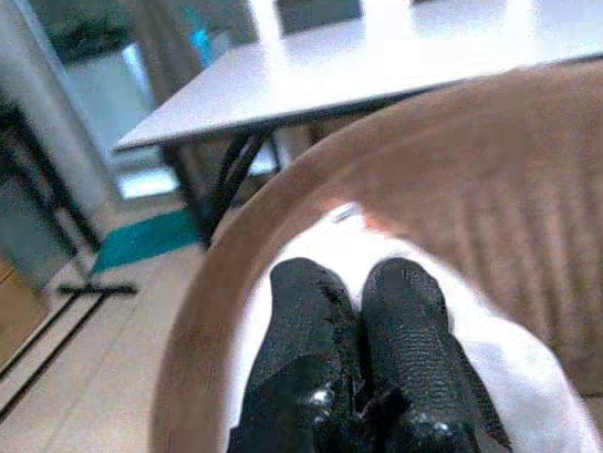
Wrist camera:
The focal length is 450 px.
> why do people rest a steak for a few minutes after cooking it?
resting helps the meat hold onto its juices when you cut it.
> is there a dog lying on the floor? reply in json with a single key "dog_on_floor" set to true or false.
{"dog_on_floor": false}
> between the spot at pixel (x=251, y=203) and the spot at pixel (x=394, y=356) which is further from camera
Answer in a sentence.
The spot at pixel (x=251, y=203) lies farther out.
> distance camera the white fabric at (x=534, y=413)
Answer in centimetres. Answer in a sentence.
I'd say 8.1 cm.
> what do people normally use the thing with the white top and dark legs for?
it's a table, so it's normally used for working, eating or putting things on.
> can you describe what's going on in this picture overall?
it's a blurry, tilted view of a room with a pale tiled floor, seen from just behind a black two-fingered gripper. the gripper is over something white on a brown, rounded surface. behind that there's a white-topped table with dark legs and a teal mat on the floor.
